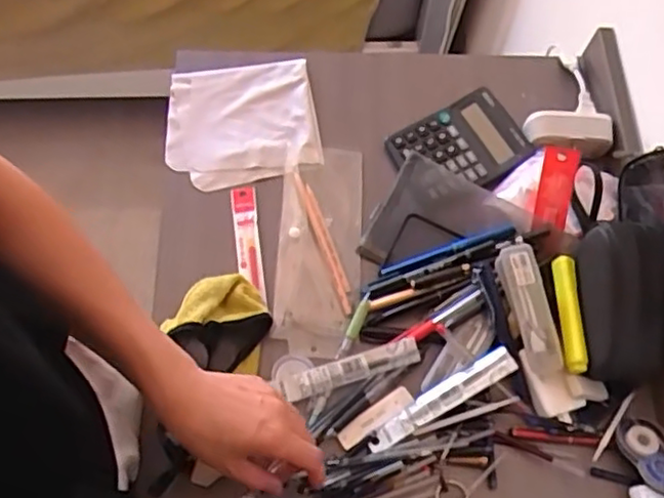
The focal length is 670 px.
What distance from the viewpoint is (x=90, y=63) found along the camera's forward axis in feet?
4.844

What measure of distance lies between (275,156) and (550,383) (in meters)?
0.366

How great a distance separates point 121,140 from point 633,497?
1311mm

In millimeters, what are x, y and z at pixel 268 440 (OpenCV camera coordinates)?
(-48, 144, 508)

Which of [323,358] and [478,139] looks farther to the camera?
[478,139]

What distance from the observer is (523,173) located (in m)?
0.711

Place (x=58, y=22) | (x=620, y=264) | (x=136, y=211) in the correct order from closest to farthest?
1. (x=620, y=264)
2. (x=58, y=22)
3. (x=136, y=211)

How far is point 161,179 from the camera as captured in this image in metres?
1.577

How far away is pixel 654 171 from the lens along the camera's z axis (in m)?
0.620

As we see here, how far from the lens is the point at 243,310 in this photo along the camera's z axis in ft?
2.113

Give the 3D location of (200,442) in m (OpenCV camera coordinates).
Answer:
(-0.099, 0.146, 0.506)

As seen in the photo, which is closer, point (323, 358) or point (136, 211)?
point (323, 358)

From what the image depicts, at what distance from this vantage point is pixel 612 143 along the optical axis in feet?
2.273

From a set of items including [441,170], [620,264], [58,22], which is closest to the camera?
[620,264]

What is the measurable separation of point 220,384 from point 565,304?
1.054ft

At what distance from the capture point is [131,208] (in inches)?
62.63

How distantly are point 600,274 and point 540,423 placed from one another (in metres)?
0.149

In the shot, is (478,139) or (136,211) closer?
(478,139)

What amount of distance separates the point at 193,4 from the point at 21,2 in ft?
1.243

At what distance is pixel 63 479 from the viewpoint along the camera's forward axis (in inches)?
19.69

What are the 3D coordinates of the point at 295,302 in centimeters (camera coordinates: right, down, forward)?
(-3.6, 5.3, 66.4)

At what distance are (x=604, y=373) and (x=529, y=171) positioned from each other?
229 mm

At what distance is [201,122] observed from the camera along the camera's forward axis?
751 millimetres
